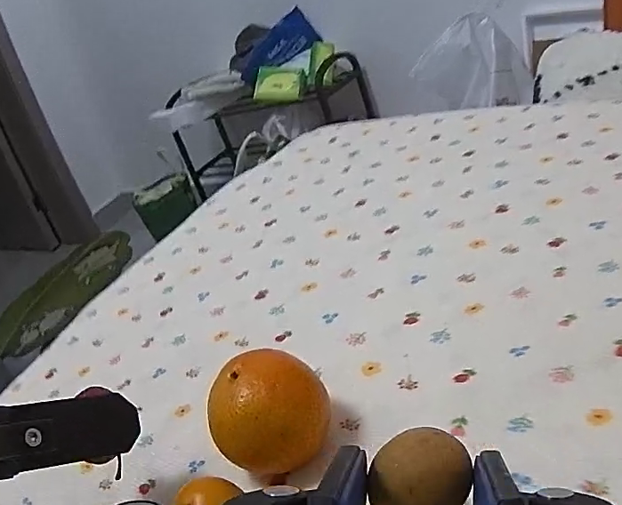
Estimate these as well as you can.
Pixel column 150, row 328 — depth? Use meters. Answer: 0.34 meters.
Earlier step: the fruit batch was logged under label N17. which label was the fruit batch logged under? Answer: label N17
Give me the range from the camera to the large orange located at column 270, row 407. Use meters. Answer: 0.20 meters.
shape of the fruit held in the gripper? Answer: round, roughly a ball
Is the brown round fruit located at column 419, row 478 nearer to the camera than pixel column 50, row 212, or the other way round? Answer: The brown round fruit located at column 419, row 478.
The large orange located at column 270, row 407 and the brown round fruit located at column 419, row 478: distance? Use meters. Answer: 0.08 meters.
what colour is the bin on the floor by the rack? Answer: The bin is green.
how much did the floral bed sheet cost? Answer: can't tell from a photo
